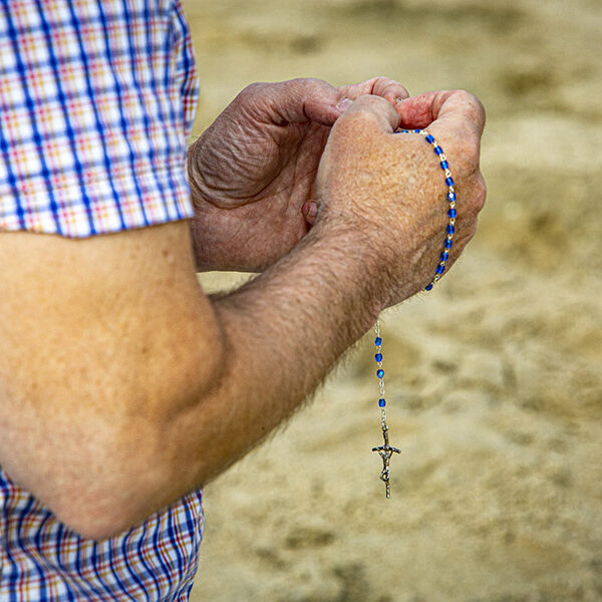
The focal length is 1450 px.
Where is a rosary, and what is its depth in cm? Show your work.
Position in the image: (438, 271)
Endpoints: (387, 497), (441, 151)
Size in pixels = √((441 - 387)² + (497 - 151)²) = 350 px
Physical size ≈ 18.3 cm
Depth = focal length × physical size / size in pixels = 1450 × 18.3 / 350 = 75.8 cm
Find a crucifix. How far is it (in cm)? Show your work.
Position in the image: (385, 459)
Endpoints: (383, 422), (387, 498)
Size in pixels = √((387 - 383)² + (498 - 422)²) = 76 px
Physical size ≈ 4.3 cm
Depth = focal length × physical size / size in pixels = 1450 × 4.3 / 76 = 82.0 cm
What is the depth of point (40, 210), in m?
0.583
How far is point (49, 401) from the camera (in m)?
0.588
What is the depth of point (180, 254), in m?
0.603
